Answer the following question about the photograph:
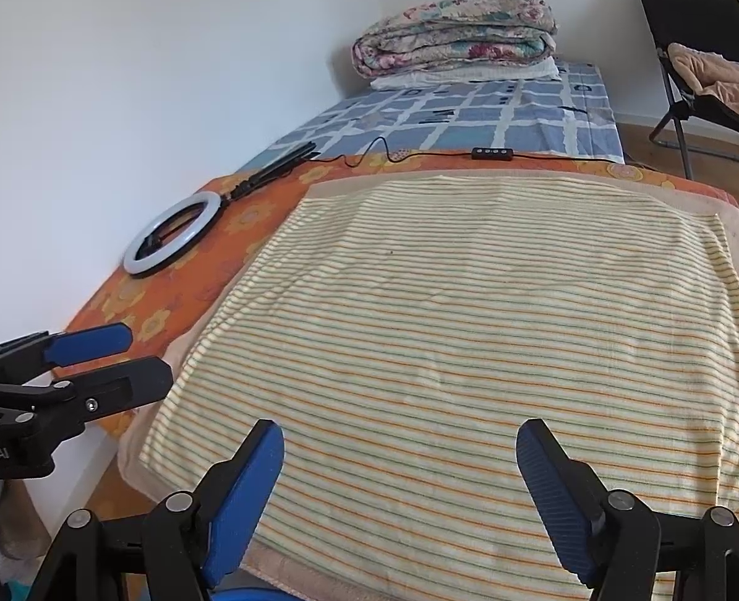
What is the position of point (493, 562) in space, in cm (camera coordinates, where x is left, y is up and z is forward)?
(-7.2, -15.8, 18.0)

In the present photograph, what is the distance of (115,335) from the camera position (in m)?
0.196

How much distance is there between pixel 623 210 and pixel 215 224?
67.4 centimetres

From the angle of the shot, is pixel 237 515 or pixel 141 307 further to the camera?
pixel 141 307

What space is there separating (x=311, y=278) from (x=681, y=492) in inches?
15.78

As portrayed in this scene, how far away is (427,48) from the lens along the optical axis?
3.654 ft

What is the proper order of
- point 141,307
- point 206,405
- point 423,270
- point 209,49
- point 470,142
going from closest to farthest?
point 206,405 → point 423,270 → point 141,307 → point 470,142 → point 209,49

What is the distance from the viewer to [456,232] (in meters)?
0.411

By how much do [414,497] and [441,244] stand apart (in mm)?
267

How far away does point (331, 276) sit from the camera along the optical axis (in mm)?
417

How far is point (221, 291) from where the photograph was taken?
49.8cm

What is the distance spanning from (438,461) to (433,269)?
7.79 inches

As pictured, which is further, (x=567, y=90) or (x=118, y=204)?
(x=567, y=90)

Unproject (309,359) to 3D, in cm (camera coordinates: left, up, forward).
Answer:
(5.5, -5.3, 34.0)

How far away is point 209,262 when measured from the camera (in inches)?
22.68

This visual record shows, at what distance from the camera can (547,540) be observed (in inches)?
7.05

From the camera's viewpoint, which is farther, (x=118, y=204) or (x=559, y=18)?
(x=559, y=18)

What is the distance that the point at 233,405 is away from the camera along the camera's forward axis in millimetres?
325

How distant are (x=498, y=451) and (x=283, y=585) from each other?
17.9 centimetres

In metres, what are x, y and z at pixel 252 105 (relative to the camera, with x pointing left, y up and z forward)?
(0.368, 0.602, 1.030)

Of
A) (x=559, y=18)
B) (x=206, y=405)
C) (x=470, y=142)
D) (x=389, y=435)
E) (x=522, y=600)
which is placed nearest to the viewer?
(x=522, y=600)

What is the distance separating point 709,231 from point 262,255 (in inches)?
22.69

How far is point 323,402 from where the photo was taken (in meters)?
0.300
